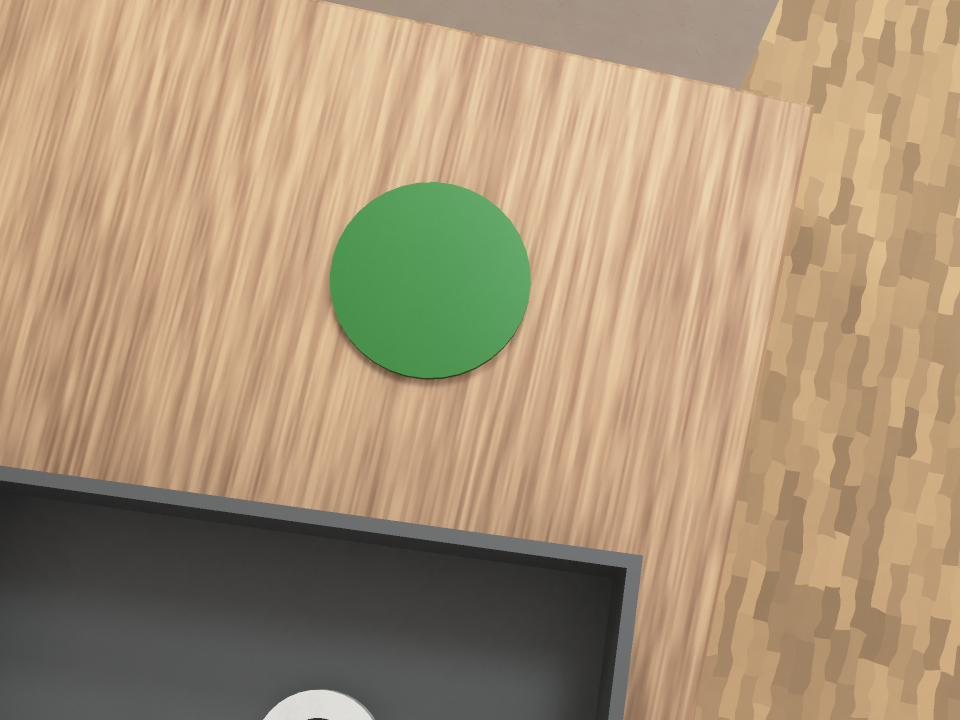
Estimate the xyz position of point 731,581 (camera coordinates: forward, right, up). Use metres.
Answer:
(1.517, 0.221, -0.195)

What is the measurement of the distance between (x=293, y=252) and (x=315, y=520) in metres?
0.152

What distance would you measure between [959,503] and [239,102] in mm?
932

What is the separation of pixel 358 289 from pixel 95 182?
0.134 m

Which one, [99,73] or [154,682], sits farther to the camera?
[99,73]

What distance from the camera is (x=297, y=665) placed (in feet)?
2.493

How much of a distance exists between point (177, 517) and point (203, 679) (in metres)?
0.073

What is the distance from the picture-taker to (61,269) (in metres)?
0.795

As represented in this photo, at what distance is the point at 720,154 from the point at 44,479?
0.340 metres

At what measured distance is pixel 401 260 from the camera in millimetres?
792

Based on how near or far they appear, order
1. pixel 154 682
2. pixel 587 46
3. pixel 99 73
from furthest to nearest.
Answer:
pixel 587 46
pixel 99 73
pixel 154 682

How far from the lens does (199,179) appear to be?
31.61 inches

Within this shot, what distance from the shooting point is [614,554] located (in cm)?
69.7

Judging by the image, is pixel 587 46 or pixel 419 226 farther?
pixel 587 46

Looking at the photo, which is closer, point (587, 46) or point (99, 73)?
point (99, 73)

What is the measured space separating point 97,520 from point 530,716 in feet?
0.694

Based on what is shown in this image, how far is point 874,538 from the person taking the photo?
59.99 inches

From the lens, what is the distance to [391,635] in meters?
0.762

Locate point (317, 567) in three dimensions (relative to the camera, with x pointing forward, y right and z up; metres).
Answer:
(0.768, -0.072, -0.092)

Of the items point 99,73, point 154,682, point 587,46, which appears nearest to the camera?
point 154,682

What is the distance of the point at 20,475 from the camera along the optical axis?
702 millimetres

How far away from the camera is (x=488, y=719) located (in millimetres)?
756

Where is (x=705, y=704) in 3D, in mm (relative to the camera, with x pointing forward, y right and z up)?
(1497, 196, -299)
